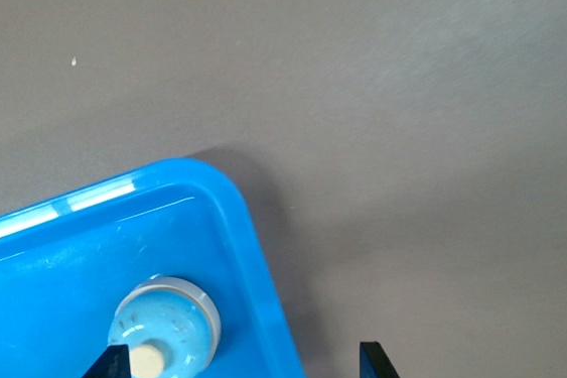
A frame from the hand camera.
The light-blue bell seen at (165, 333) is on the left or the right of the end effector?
left
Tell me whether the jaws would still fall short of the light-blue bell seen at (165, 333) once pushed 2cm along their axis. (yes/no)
yes
